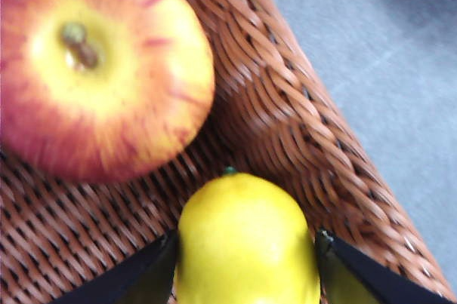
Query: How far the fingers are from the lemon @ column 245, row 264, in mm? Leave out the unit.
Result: 25
